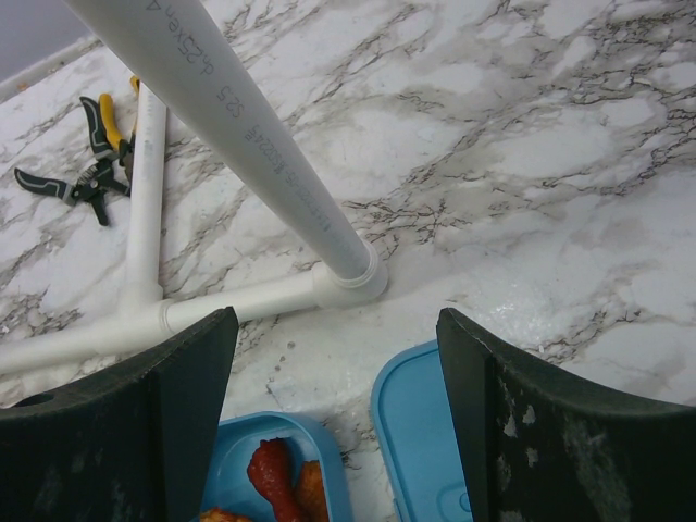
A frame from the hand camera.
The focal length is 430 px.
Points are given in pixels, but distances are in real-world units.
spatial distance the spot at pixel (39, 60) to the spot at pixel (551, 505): 70cm
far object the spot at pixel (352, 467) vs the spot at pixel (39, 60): The spot at pixel (39, 60)
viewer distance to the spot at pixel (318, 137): 37cm
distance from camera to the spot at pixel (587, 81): 31cm
